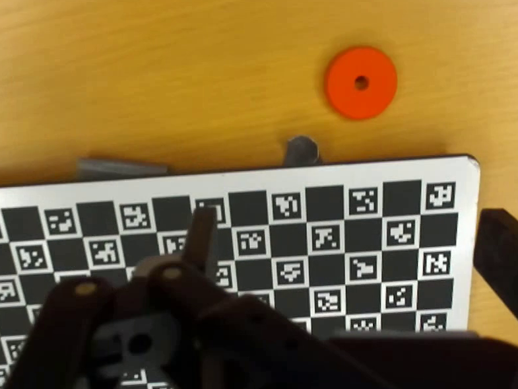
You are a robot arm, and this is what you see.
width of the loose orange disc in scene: 3.6 cm.
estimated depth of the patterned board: 26.1 cm.
